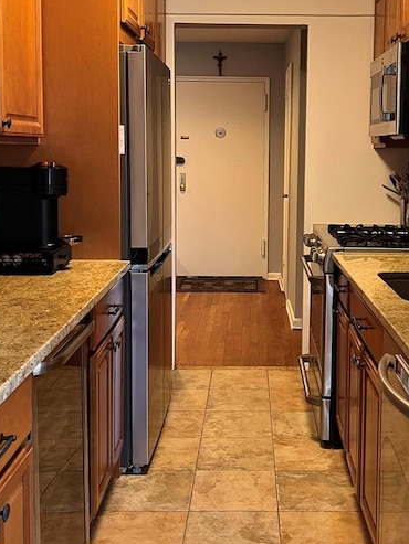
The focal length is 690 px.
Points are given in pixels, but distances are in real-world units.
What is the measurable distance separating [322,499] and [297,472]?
234 millimetres

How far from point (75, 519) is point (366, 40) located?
3.04 m

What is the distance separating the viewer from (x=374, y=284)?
238cm

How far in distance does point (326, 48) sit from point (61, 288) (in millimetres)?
2412

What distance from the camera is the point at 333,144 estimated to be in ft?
13.2

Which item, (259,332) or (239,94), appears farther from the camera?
(239,94)

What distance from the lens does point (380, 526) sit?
6.77ft

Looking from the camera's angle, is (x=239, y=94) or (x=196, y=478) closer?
(x=196, y=478)

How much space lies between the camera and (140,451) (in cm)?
299

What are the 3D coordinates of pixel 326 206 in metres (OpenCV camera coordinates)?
(0.73, -0.39, 4.11)

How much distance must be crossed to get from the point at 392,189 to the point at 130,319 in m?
1.97

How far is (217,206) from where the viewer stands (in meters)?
6.75

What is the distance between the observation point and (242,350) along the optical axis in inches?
185

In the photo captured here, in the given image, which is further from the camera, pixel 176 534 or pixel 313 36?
pixel 313 36

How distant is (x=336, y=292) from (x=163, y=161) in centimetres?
101

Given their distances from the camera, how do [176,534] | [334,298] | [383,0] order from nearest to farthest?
[176,534] < [334,298] < [383,0]

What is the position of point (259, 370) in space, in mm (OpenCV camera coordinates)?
(340, 601, 4323)

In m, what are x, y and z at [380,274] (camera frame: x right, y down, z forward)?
(0.66, 0.01, 2.55)

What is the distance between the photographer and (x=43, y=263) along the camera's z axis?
2527 millimetres

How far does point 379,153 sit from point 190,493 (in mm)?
2254

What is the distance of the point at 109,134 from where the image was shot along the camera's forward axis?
108 inches

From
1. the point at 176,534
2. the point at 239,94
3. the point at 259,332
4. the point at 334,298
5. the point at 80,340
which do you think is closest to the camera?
the point at 80,340

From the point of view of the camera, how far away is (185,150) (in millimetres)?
6698
